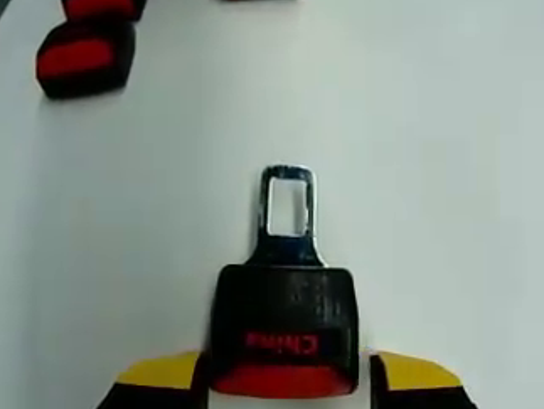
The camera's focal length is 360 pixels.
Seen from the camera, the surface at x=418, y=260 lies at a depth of 15.0 cm.
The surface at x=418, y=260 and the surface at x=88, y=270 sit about 14.8 cm from each other.
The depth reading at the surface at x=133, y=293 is 14.2 cm.
